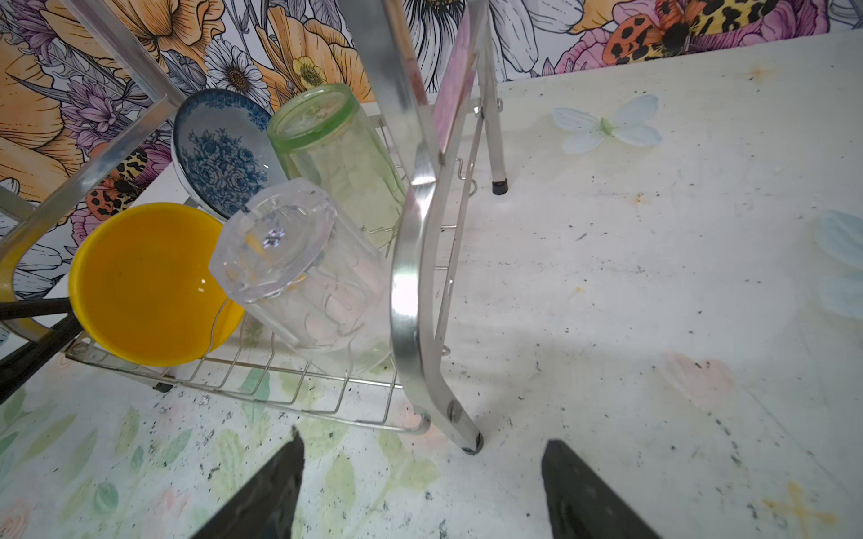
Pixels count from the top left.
What's the horizontal offset of the blue-and-white bowl located at (226, 158) from the tool tip in this view? Answer: 19.8 cm left.
Is the dish rack located at (352, 397) located at the right of the gripper, in this picture? Reply YES or NO. Answer: NO.
How far off is the yellow bowl located at (148, 296) from the hand's fingertips? Answer: 24.9 cm.
I'd like the distance from the camera to the dish rack located at (352, 397). Answer: 24.5 cm.
Teleop question: on the wrist feed, do I drive up or down to aim at the blue-and-white bowl located at (226, 158)? Answer: Up.
Tell me the distance from the viewpoint to the blue-and-white bowl located at (226, 158). Answer: 31.1 cm.
